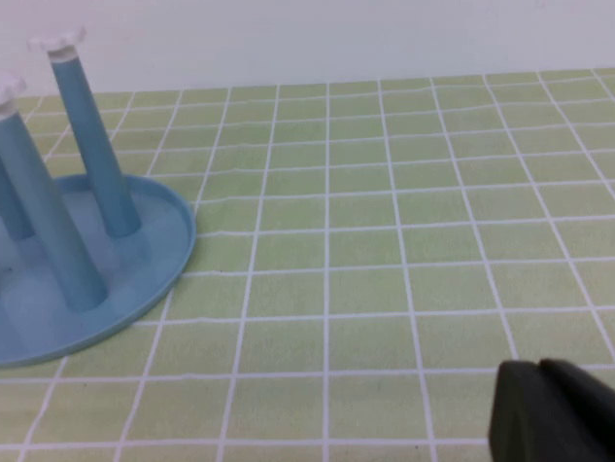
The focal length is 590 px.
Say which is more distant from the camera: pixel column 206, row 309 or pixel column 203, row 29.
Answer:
Farther: pixel column 203, row 29
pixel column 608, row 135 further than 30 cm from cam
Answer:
yes
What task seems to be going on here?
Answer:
It isn't clear from this photo what task is under way.
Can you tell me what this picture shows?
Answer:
A pale green surface marked with a grid of light lines has a round blue base with upright blue posts at the left, and a dark blurry shape sits in the lower right corner.
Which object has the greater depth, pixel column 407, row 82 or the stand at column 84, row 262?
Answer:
My answer is pixel column 407, row 82.
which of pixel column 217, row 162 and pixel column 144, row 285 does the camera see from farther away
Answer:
That's pixel column 217, row 162.
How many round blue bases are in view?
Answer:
Just one.
